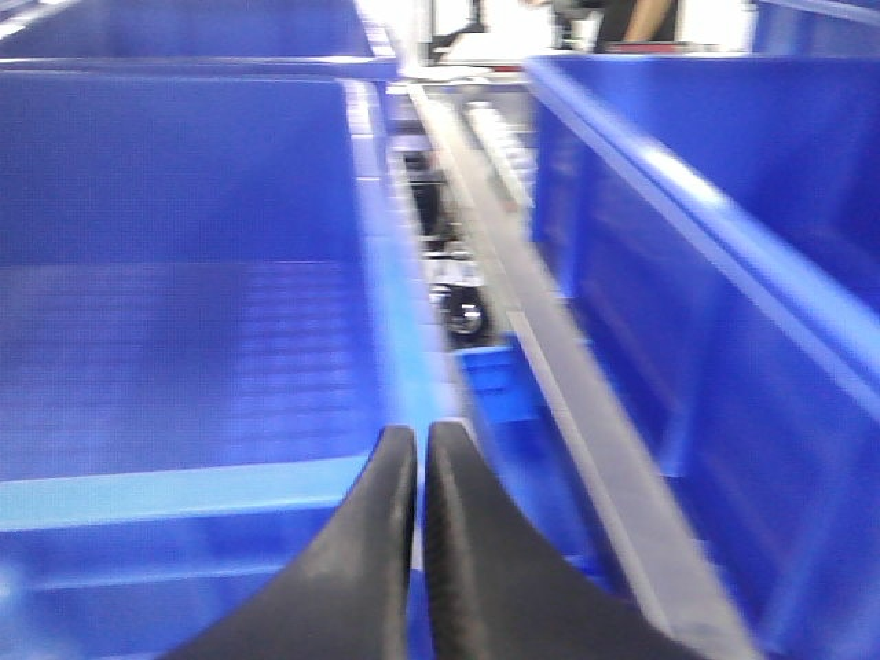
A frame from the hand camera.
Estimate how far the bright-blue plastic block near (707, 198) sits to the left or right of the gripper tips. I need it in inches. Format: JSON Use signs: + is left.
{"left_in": -5.4}

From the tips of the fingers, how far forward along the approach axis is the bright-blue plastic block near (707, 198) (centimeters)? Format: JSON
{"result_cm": 21.5}

